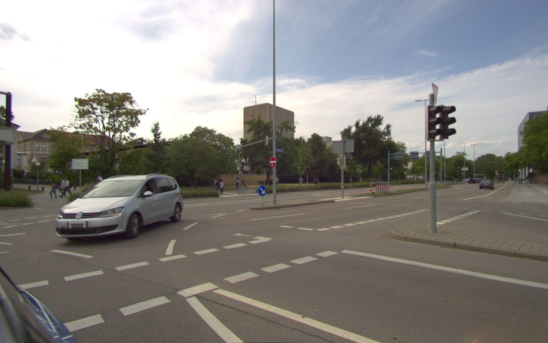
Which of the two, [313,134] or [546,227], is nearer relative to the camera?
[546,227]

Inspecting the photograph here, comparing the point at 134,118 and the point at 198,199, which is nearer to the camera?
the point at 198,199

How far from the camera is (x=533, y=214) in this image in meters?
11.6

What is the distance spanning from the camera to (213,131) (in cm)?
3707

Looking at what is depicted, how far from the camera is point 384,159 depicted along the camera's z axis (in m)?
78.1

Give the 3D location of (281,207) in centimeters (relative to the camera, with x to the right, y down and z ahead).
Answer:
(67, 196, 1563)

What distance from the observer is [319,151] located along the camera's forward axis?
6336 centimetres

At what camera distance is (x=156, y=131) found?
25.4 meters

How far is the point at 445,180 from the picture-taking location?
64.8 meters

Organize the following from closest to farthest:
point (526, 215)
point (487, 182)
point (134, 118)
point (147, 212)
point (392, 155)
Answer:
point (147, 212), point (526, 215), point (487, 182), point (134, 118), point (392, 155)

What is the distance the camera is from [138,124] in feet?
191

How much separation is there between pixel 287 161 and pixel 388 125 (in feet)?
150

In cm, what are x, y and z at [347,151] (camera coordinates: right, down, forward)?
(606, -145, 2223)

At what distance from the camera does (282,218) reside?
1097 centimetres

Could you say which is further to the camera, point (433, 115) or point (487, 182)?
point (487, 182)

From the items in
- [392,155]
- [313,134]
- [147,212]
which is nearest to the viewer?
[147,212]

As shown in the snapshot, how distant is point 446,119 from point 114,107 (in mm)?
50334

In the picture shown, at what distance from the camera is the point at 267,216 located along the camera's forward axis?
38.0 feet

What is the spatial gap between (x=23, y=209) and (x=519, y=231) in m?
25.9

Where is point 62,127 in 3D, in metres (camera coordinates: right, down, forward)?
(-38.53, -7.86, 53.06)

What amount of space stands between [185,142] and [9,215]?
21505 millimetres

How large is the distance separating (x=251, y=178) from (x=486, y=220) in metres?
51.9

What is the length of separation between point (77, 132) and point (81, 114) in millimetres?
6828
